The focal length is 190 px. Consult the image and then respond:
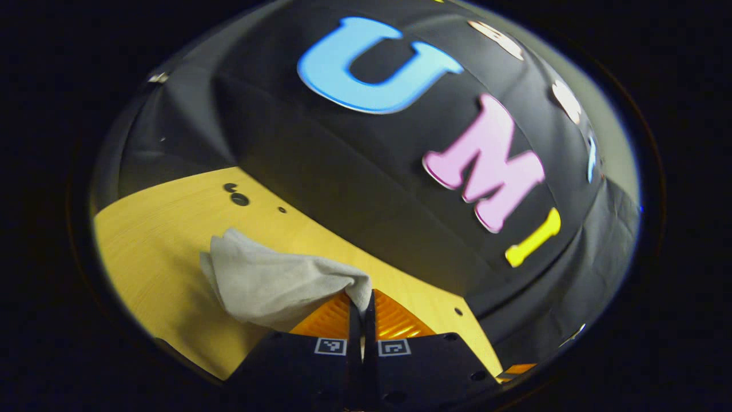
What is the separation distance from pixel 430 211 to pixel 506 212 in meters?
0.272

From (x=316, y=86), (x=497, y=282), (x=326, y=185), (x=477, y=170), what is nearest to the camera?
(x=316, y=86)

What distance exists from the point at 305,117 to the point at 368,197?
280 mm

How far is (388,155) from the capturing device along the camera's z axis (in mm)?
399

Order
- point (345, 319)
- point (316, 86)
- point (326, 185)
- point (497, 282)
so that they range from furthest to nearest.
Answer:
point (497, 282), point (326, 185), point (316, 86), point (345, 319)

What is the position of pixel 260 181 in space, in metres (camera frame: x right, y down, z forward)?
(-0.346, -0.103, 0.525)

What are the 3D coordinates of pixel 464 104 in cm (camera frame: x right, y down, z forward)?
(22.4, -26.9, 30.6)

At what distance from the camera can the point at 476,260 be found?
1.894 feet

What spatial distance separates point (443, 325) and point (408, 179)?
53.1cm

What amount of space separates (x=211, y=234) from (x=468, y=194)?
0.606 metres

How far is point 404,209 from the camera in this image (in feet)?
1.579

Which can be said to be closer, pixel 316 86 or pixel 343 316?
pixel 343 316

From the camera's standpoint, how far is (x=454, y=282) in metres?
0.667

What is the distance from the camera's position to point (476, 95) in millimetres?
287

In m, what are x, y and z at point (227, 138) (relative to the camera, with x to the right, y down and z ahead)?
(-0.462, -0.266, 0.440)

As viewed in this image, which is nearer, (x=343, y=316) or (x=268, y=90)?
(x=343, y=316)

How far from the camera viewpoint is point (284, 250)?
37.7 centimetres

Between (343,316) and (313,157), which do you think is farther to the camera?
(313,157)

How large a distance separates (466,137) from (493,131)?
9.0 centimetres

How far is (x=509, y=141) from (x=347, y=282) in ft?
1.707

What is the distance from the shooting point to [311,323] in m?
0.078

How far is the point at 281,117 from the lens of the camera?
36.7 cm

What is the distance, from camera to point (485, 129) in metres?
0.334
